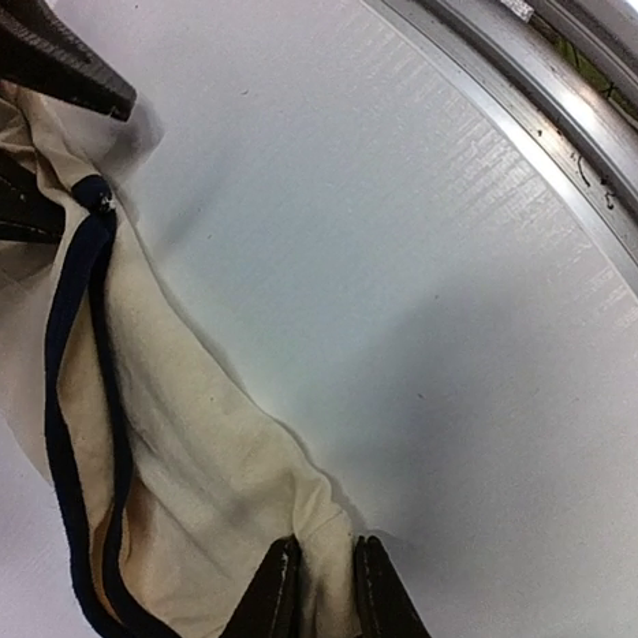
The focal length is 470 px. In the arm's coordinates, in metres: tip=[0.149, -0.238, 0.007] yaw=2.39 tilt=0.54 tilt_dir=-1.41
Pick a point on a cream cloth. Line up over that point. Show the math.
Cream cloth: at (224, 484)
Spot straight below the gripper: (324, 560)
Error right in the image ≈ -0.021 m
Error up in the image ≈ 0.018 m
Image right, in the arm's axes = (cos(yaw), sin(yaw)) = (cos(2.39), sin(2.39)) = (-0.731, 0.683)
Image up, in the arm's axes = (-sin(yaw), cos(yaw)) = (-0.683, -0.731)
Move = error right × image right + error up × image up = -0.021 × (-0.731, 0.683) + 0.018 × (-0.683, -0.731) = (0.003, -0.028) m
Goal = tip + move = (0.149, -0.238) + (0.003, -0.028) = (0.152, -0.266) m
Distance to move = √(0.003² + (-0.028)²) = 0.028 m
Already lined up (within 0.02 m)? 0.028 ≥ 0.02, so no
